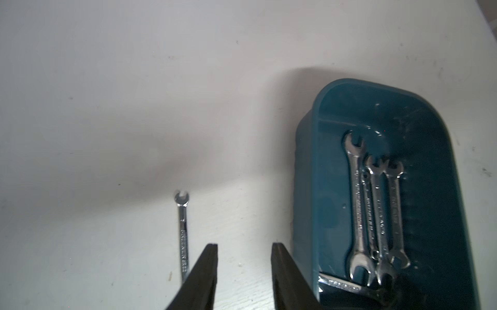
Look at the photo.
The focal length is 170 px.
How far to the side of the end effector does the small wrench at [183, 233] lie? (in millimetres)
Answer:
Left by 66 mm
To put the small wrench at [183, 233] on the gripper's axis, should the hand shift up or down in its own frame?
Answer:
Down
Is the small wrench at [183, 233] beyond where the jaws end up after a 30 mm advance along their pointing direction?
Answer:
Yep
